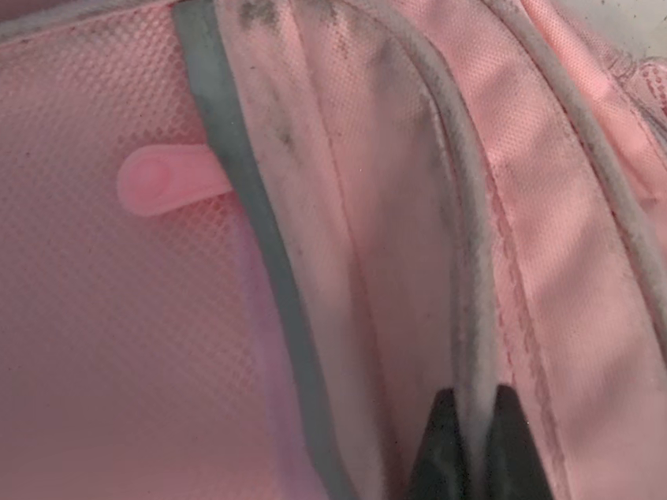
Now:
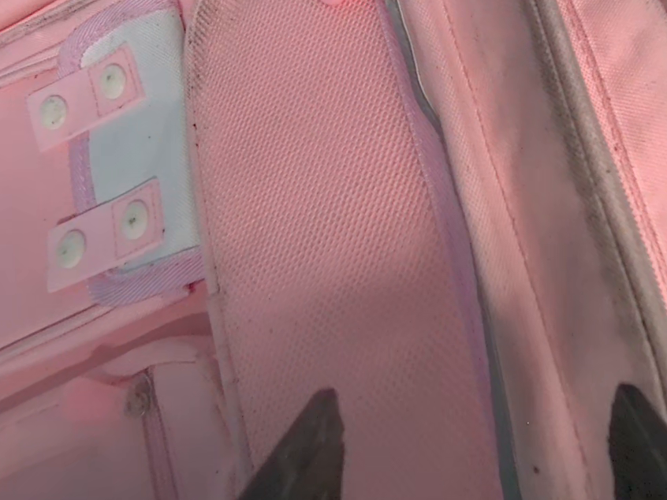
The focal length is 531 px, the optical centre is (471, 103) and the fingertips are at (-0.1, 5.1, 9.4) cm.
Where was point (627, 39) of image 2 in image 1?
[597, 367]
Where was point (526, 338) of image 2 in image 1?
out of view
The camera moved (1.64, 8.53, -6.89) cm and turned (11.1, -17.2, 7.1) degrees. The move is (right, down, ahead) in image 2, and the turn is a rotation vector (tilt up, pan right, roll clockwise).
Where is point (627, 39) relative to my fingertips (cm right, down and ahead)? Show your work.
In image 1: (597, 367)
Lens distortion: small
Corrected for the turn = (597, 367) rotated by (-11.1, 17.2, -7.1) degrees = (870, 532)
Shift in y = 532 - 39 = 493 px
Pixels from centre = 532 - 103 = 429 px
Depth = (focal length · move down - pixels from centre · move ahead) / shift = (531 · 8.53 - 429 · (-6.89)) / 493 = (4529.43 - (-2955.81)) / 493 = 7485.24 / 493 = 15.2 cm
Right of the camera = (x - centre x) · depth / focal length = (627 - 471) · 15.2 / 531 = 4.5 cm
Down from the camera = (y - centre y) · depth / focal length = (39 - 103) · 15.2 / 531 = -1.8 cm
Offset = (right, down, depth) - fingertips = (4.5, -1.8, 15.2) - (-0.1, 5.1, 9.4) = (4.6, -6.9, 5.8) cm
Would closing now pinch that exact spot? no
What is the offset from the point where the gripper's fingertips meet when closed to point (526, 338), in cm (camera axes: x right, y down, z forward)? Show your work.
In image 1: out of view, so can't triangulate
Depth by eye ≈ 13.8 cm
Right of the camera ≈ 1.4 cm
Down from the camera ≈ 5.7 cm
Offset = (right, down, depth) - fingertips = (1.4, 5.7, 13.8) - (-0.1, 5.1, 9.4) = (1.5, 0.6, 4.4) cm
Would closing now pinch that exact spot? no
